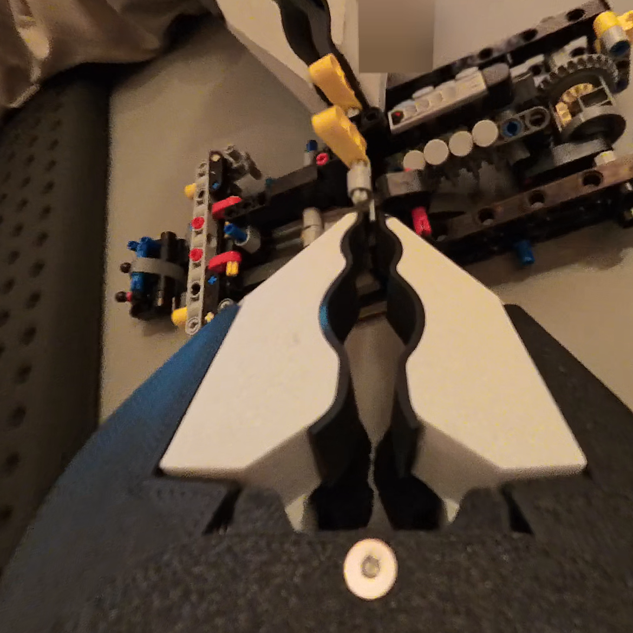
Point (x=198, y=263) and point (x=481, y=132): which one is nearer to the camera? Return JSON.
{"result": "point (x=481, y=132)"}
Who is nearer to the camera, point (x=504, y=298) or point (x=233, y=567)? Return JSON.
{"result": "point (x=233, y=567)"}
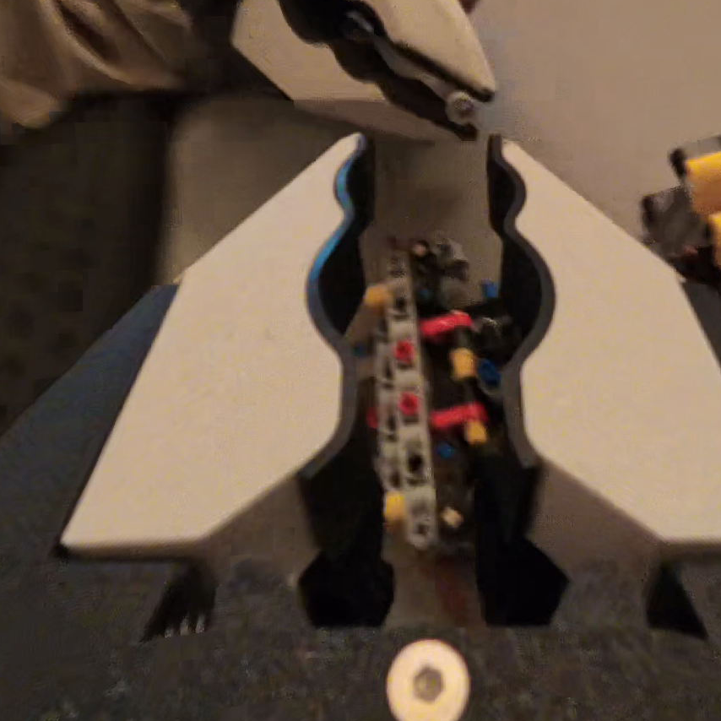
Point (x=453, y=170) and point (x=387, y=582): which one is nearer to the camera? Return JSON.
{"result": "point (x=387, y=582)"}
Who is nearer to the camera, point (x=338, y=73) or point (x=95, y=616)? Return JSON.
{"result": "point (x=95, y=616)"}
